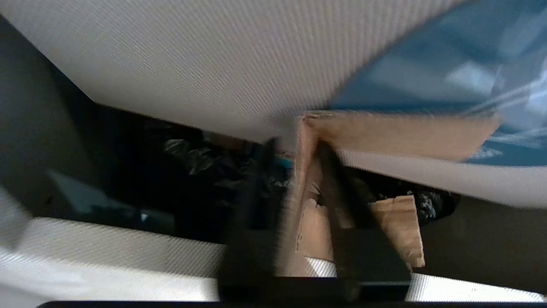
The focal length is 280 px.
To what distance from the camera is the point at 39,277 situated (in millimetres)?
102

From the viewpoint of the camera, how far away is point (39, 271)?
4.04 inches

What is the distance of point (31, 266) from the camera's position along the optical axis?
0.103 m

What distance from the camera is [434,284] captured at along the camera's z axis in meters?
0.157
